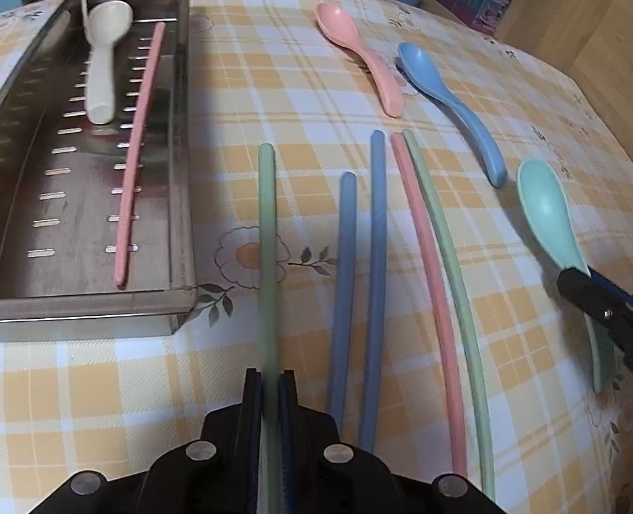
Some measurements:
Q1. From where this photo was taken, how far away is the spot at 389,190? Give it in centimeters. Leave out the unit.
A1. 19.7

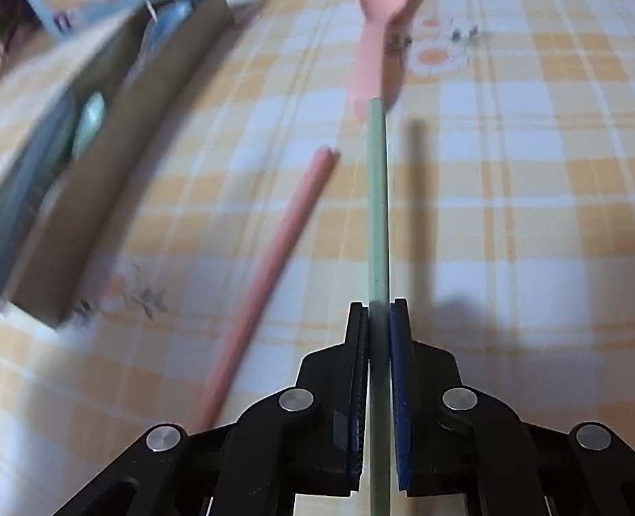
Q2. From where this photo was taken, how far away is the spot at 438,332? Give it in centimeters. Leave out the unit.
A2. 13.9

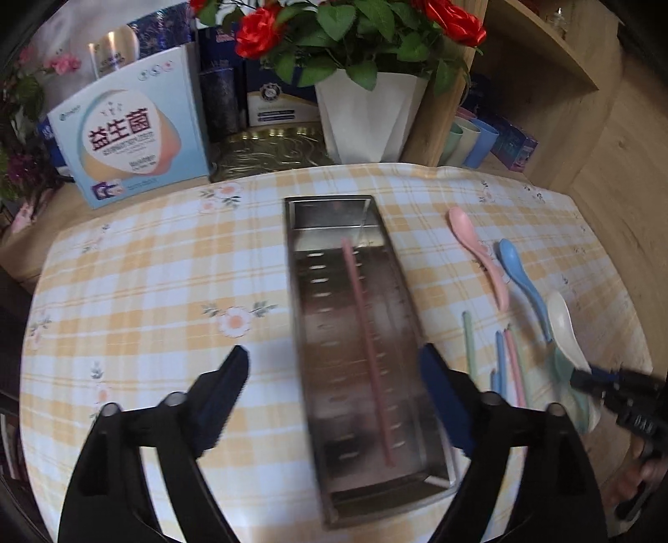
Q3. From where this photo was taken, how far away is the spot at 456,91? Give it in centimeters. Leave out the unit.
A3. 24.9

